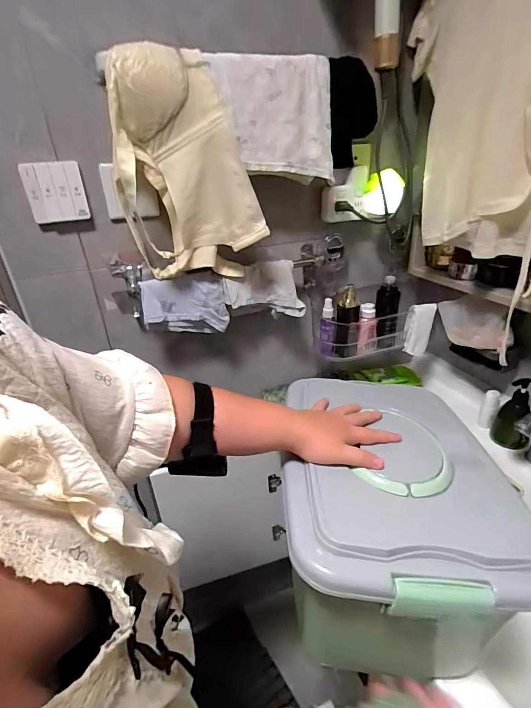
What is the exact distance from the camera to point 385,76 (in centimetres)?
63.7

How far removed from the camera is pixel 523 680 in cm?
52.2

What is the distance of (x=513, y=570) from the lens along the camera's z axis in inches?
12.86

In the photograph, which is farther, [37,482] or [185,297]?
[185,297]

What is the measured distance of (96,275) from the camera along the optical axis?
0.67m

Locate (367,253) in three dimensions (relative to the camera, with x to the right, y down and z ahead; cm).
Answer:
(23.6, -23.4, 85.1)

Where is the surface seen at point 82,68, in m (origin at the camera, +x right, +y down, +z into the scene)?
(-0.263, -0.411, 0.528)

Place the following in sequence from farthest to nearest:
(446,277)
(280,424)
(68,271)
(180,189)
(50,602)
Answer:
(446,277), (68,271), (180,189), (280,424), (50,602)

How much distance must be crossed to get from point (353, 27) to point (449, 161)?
282 mm

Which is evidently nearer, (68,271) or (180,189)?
(180,189)

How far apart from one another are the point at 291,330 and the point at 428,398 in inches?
13.73

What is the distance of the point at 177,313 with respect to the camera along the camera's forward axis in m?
0.68

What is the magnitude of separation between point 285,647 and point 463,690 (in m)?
0.85

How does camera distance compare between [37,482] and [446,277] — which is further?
[446,277]

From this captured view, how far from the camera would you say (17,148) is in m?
0.56

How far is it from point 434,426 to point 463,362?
18.39 inches

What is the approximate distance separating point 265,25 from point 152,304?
1.680 ft

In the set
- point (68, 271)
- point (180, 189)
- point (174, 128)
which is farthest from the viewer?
point (68, 271)

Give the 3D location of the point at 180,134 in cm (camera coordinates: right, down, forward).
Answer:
(-12.5, -32.3, 53.9)

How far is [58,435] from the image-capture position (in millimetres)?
209

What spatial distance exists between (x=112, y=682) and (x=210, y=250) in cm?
57.0

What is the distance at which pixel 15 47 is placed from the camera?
0.49 meters

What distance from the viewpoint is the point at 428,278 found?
32.49 inches
